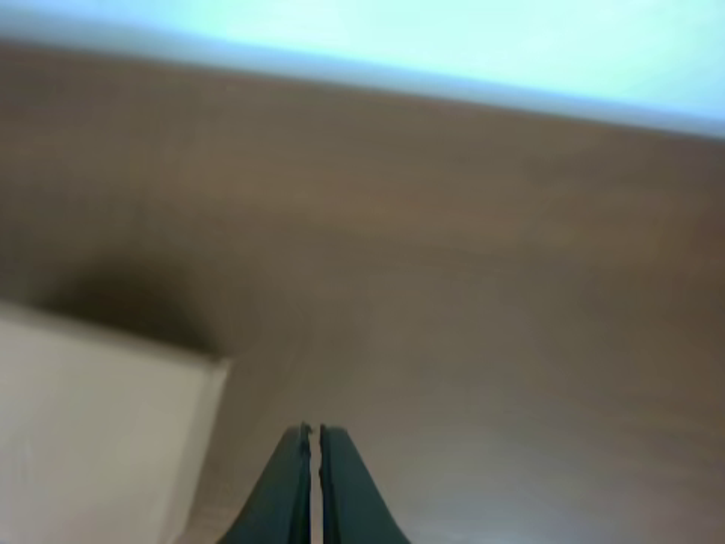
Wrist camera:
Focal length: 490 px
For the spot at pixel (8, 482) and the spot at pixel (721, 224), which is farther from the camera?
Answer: the spot at pixel (721, 224)
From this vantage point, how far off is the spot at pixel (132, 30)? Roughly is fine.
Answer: roughly 0.45 meters
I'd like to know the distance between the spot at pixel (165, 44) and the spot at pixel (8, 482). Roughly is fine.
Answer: roughly 0.38 meters
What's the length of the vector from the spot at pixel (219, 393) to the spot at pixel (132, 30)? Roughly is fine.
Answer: roughly 0.35 meters
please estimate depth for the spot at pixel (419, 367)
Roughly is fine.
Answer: roughly 0.42 meters
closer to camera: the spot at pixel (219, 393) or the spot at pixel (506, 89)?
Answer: the spot at pixel (219, 393)
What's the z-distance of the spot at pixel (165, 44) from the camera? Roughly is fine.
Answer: roughly 0.45 meters
